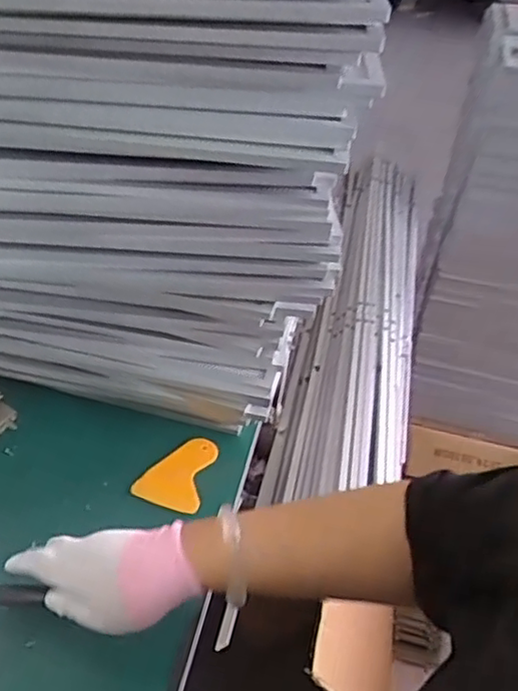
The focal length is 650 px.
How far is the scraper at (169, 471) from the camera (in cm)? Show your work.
Opposite edges: (199, 437), (173, 511)
Actual size ≈ 8.5 cm
Size in the image = √((199 - 173)² + (511 - 437)²) = 78 px
Distance = focal length × actual size / size in the image = 650 × 8.5 / 78 = 70.8 cm
